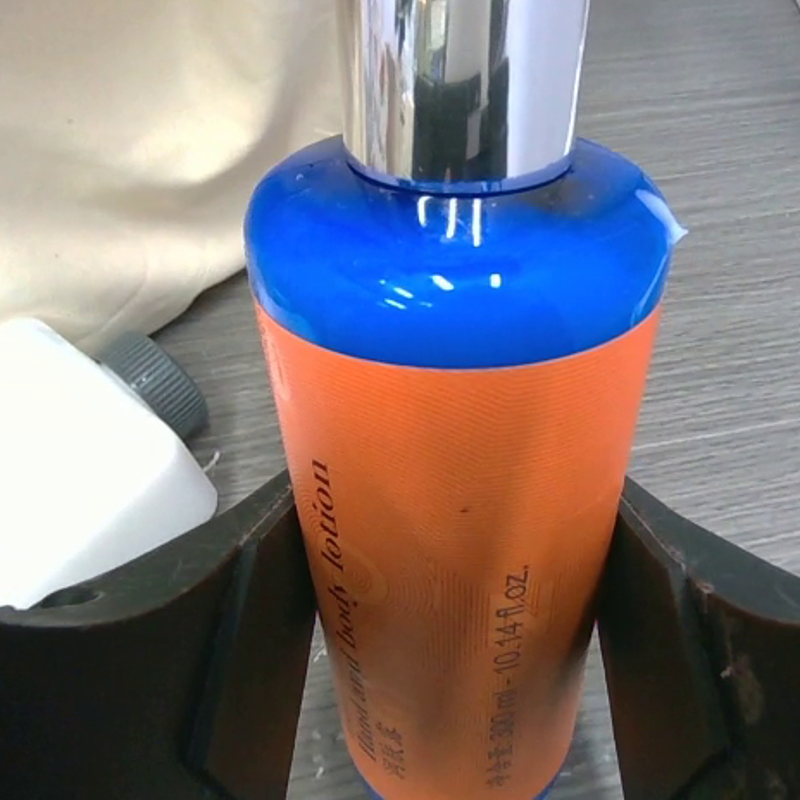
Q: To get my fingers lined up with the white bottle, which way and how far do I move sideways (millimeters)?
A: Left: 98 mm
